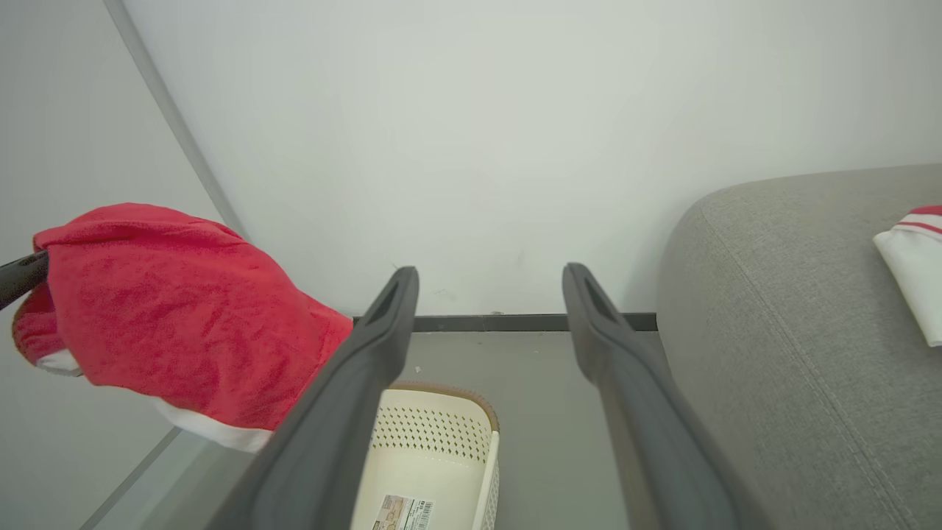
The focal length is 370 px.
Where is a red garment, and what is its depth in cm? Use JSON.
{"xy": [188, 324], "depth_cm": 20.3}
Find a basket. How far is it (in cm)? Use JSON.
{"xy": [430, 481], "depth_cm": 55.4}
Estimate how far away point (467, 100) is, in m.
0.543
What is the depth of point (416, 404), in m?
0.538
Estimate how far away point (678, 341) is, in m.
0.454
